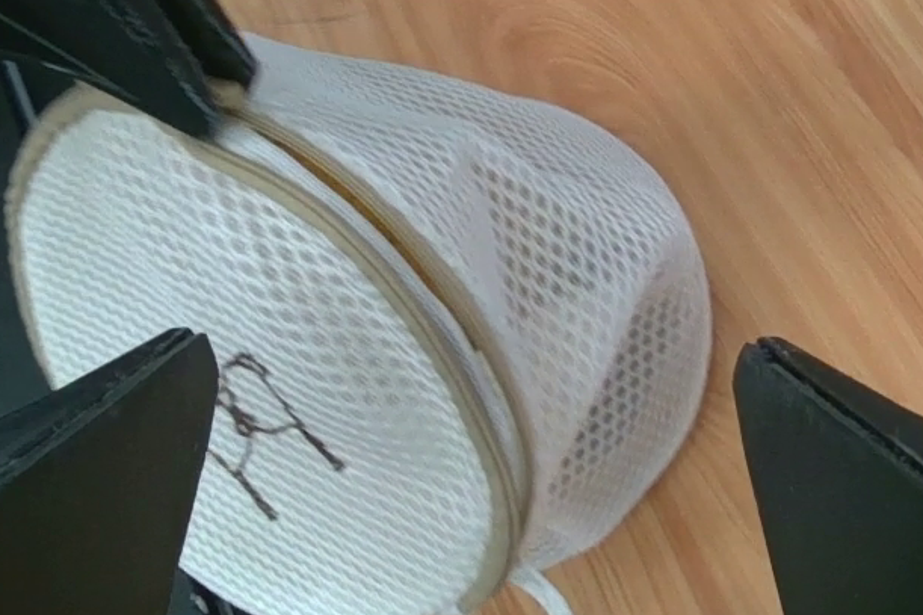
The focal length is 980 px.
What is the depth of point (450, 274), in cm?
19.9
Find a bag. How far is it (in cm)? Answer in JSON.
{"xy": [416, 242], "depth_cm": 19.7}
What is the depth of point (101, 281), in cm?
23.3
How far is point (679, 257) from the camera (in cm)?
28.4
